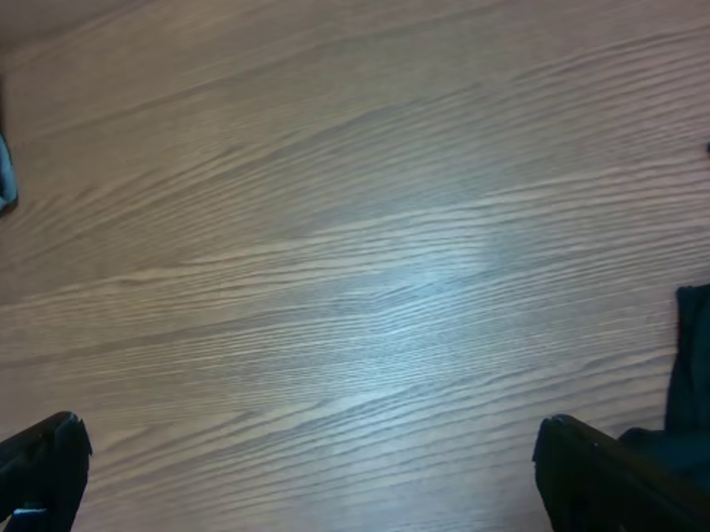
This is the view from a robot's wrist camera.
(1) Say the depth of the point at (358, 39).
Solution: Roughly 53.5cm.
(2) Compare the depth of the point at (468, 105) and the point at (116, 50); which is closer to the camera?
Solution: The point at (468, 105).
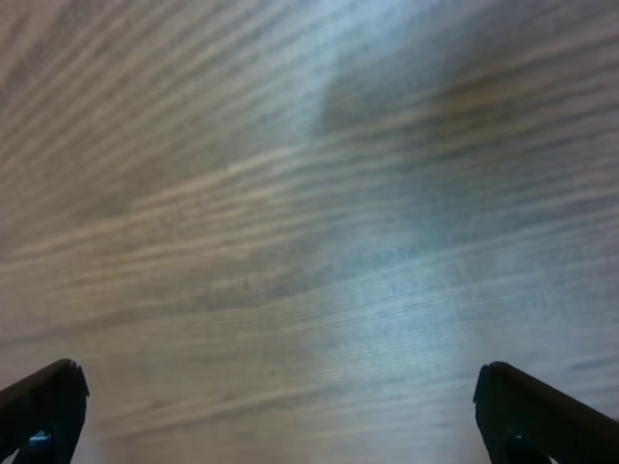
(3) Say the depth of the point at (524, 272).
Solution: Roughly 21.9cm.
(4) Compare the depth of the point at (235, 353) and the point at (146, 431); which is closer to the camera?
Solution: The point at (235, 353).
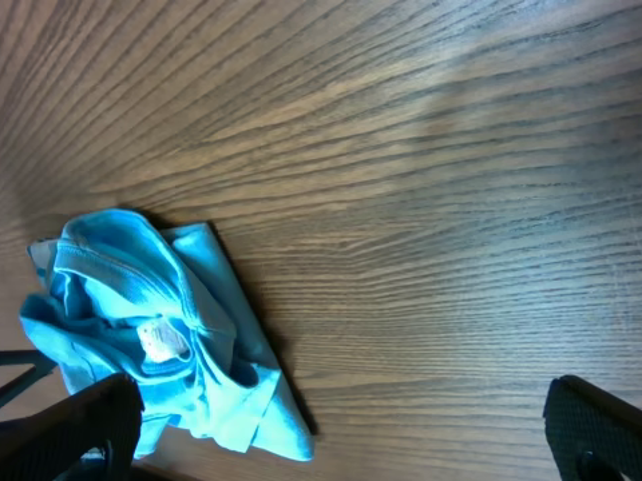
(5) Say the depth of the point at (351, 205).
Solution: Roughly 20.9cm.
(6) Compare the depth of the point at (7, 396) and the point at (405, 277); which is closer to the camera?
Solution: The point at (405, 277).
